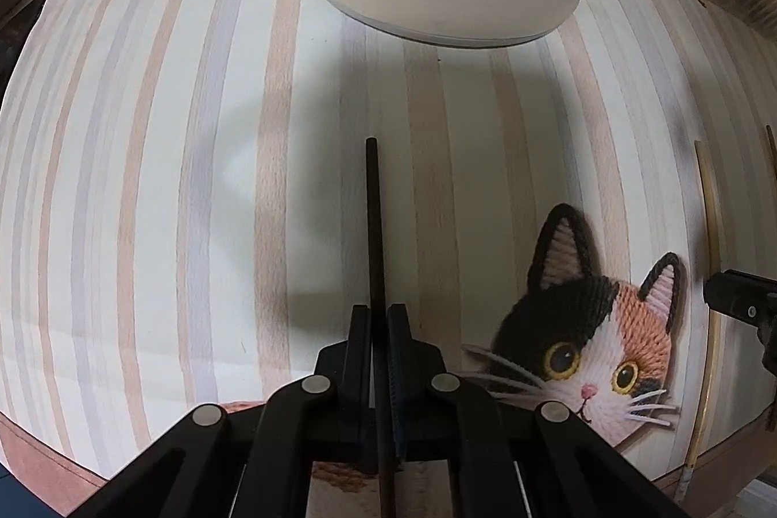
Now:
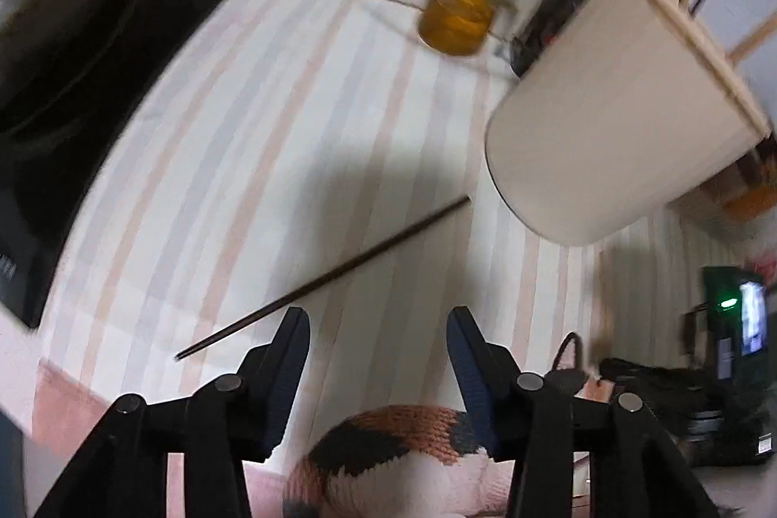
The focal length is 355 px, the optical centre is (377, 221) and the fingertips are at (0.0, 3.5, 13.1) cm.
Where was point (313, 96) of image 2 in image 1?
[100, 32]
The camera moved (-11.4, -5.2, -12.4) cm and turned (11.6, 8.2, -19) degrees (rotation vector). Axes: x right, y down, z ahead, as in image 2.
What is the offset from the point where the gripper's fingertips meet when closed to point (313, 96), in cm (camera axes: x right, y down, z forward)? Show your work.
Match in image 1: (100, 32)
Lens distortion: too large to triangulate
Estimated depth ≈ 29.1 cm
Right of the camera ≈ -5.5 cm
Down from the camera ≈ -10.8 cm
Offset = (right, down, depth) − fingertips = (-5.5, -10.8, 29.1) − (0.0, 3.5, 13.1) = (-5.5, -14.3, 16.0) cm
Between the fingers? no
